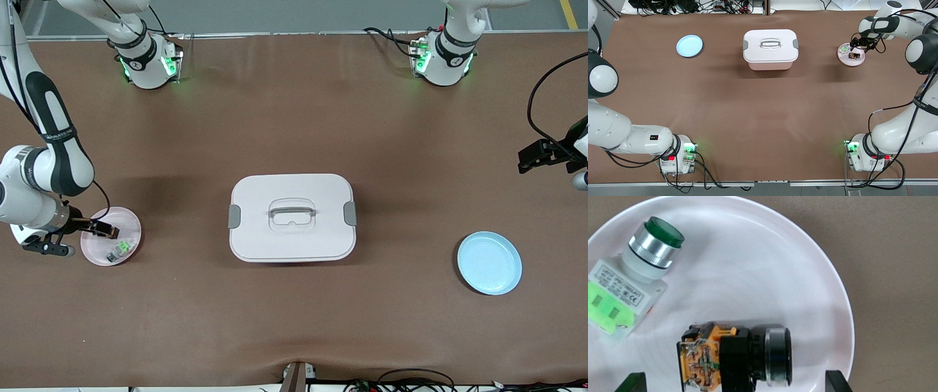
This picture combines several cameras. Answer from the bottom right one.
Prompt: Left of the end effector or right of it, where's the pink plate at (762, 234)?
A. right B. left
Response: A

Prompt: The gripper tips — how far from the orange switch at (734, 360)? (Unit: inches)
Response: 0.5 in.

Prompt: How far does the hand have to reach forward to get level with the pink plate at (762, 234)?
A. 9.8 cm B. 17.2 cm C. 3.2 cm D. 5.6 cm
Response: C

